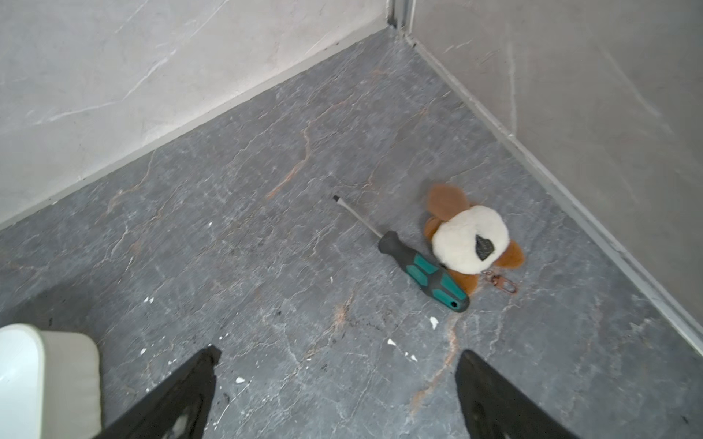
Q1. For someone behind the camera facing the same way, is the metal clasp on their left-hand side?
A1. no

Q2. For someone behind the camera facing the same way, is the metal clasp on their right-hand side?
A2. yes

